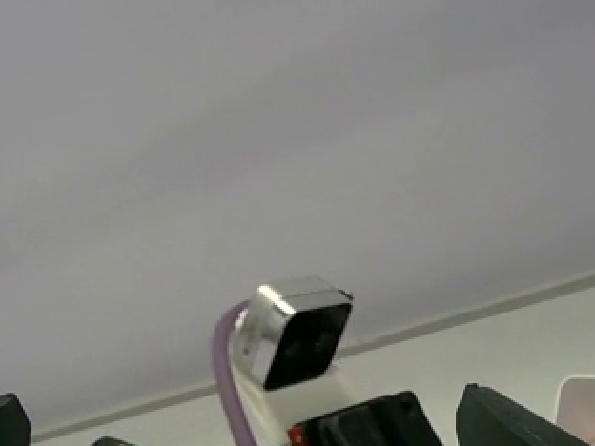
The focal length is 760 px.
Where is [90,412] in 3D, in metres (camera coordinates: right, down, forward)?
(-0.276, 0.252, 0.974)

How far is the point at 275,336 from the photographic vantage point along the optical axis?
0.300 m

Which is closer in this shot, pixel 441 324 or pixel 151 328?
pixel 441 324

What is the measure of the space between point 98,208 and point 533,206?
0.439 meters

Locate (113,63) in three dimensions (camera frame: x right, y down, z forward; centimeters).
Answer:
(-17.1, -14.6, 71.1)

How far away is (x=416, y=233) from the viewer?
0.764 meters

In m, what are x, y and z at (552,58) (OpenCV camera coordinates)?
(0.212, -0.136, 0.654)

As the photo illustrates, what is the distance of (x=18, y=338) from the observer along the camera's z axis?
91.5cm

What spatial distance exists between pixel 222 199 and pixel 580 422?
0.440 m

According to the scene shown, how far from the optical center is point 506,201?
2.395 feet

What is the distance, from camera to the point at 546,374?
0.634 metres

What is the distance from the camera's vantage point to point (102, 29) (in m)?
0.695

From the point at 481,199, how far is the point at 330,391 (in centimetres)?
45.2

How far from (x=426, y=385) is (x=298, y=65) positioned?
312 mm

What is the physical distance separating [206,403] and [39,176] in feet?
1.010

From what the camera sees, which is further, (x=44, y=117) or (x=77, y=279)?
(x=77, y=279)

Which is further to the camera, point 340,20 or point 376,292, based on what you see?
point 376,292

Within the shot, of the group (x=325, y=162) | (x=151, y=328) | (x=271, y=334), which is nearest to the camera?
(x=271, y=334)

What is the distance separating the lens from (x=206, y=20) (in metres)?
0.679

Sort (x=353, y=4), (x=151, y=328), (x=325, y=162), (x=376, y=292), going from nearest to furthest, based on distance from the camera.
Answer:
(x=353, y=4) < (x=325, y=162) < (x=376, y=292) < (x=151, y=328)

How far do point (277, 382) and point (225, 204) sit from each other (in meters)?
0.481

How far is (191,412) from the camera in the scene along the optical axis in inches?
33.19

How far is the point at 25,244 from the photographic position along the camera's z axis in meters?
0.835
